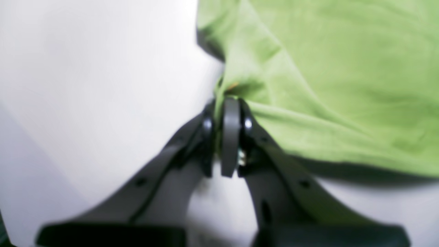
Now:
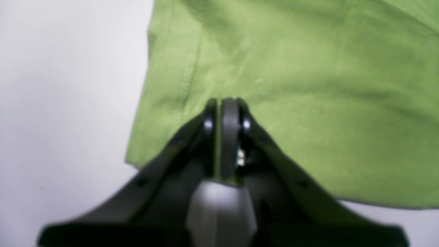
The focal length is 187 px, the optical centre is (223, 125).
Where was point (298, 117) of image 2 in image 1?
[303, 34]
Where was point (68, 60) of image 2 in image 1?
out of view
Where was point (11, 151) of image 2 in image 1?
[87, 32]
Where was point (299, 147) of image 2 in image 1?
[300, 56]
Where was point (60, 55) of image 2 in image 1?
out of view
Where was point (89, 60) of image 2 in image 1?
out of view
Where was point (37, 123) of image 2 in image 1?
[111, 13]
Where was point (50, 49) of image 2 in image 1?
out of view
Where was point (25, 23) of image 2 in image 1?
out of view
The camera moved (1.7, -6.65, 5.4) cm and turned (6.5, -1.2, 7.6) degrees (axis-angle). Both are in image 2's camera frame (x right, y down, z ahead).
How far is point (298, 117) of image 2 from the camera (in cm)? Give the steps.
In image 1: (303, 34)
Lens distortion: small
Corrected for the turn = (303, 34) rotated by (-6.5, 1.2, -7.6) degrees = (293, 49)
Shift in y = 49 − 117 = -68 px
Pixels from centre = 49 − 125 = -76 px
Depth = (focal length × move down − pixels from centre × move ahead) / shift = (187 × (-6.65) − (-76) × 5.4) / (-68) = (-1243.55 − (-410.4)) / (-68) = -833.15 / (-68) = 12.3 cm
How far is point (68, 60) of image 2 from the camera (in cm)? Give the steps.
In image 1: out of view, so can't triangulate
Estimated depth ≈ 12.2 cm
